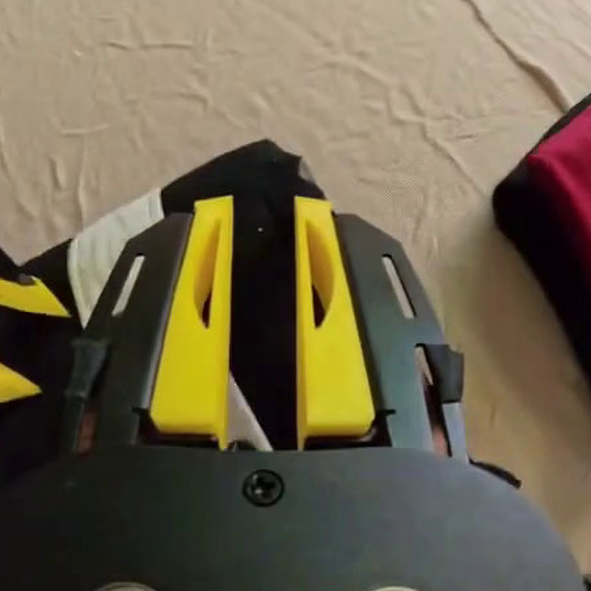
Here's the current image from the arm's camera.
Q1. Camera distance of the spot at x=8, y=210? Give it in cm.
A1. 28.3 cm

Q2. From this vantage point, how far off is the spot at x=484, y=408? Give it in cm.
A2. 29.6 cm

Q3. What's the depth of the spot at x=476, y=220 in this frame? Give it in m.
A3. 0.300 m

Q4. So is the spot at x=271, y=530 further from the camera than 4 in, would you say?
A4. No

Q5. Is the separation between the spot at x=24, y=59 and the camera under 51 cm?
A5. Yes

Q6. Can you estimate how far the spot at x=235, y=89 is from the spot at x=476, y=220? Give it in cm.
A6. 25.0 cm

